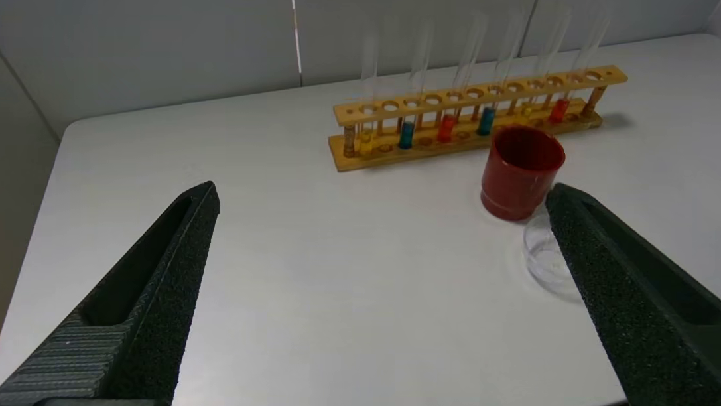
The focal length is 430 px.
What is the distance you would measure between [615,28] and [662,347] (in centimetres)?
93.0

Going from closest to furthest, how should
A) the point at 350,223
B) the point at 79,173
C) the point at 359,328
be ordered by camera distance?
1. the point at 359,328
2. the point at 350,223
3. the point at 79,173

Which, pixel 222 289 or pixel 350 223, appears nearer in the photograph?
pixel 222 289

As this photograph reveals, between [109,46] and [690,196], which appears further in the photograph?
[109,46]

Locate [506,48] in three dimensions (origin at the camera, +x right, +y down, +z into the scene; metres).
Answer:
(0.261, -0.276, 0.775)

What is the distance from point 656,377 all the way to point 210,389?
0.391 meters

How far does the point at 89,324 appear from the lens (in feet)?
0.245

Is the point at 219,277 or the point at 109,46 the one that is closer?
the point at 219,277

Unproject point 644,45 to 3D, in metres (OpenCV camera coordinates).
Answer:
(0.514, -0.285, 0.786)

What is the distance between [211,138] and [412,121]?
0.949 feet

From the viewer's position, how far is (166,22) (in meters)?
0.614

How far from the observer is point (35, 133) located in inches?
26.69

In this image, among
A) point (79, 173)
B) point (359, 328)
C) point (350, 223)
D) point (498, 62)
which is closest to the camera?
point (359, 328)

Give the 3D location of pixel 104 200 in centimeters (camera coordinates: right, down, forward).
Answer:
(-33.3, -0.4, 54.3)

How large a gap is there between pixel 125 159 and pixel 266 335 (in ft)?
1.142

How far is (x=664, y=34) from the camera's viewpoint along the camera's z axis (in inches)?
33.88

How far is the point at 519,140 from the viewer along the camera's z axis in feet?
1.726

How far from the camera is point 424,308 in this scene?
1.463 feet

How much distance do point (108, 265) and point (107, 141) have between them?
8.97 inches

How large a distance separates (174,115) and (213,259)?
0.286 m

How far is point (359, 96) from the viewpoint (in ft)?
2.254

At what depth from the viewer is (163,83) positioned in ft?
2.234

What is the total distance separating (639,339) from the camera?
85mm
